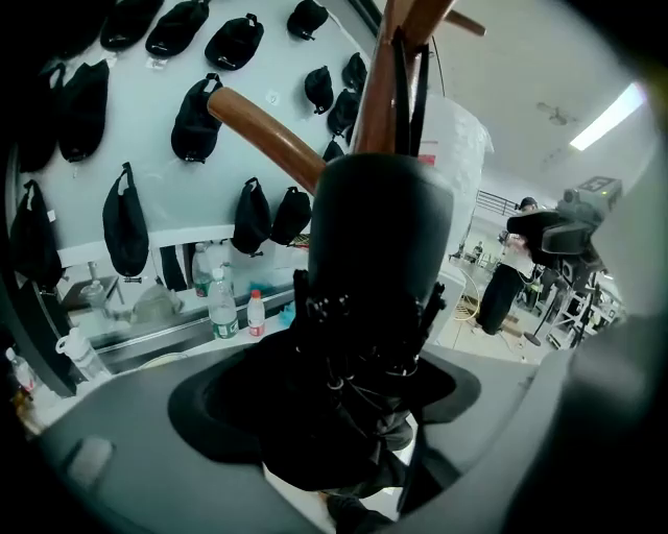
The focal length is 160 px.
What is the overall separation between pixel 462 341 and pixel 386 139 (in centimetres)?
117.7

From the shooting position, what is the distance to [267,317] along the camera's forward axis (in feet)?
2.311

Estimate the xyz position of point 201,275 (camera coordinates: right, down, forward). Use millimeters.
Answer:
(-579, 42, 573)

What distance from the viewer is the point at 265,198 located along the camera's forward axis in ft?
1.709

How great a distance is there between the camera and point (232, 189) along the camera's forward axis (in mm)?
447

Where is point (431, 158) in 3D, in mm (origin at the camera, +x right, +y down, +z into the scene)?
(253, -281, 323)

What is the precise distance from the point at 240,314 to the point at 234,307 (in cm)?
21.2

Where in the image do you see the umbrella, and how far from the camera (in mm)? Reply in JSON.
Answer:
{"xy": [376, 313], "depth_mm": 69}

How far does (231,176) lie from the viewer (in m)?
0.426

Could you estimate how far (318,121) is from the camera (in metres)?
0.574

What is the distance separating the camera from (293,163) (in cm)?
6.8

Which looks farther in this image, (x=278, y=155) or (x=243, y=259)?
(x=243, y=259)

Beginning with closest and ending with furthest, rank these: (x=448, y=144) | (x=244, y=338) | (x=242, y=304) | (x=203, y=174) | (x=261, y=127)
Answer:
(x=261, y=127) < (x=448, y=144) < (x=203, y=174) < (x=244, y=338) < (x=242, y=304)

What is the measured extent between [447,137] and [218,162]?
2.178 ft

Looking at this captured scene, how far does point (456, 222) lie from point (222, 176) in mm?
709

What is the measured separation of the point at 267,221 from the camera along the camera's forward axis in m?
0.533

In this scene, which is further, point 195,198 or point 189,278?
point 189,278

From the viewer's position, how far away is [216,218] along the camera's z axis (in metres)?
0.444
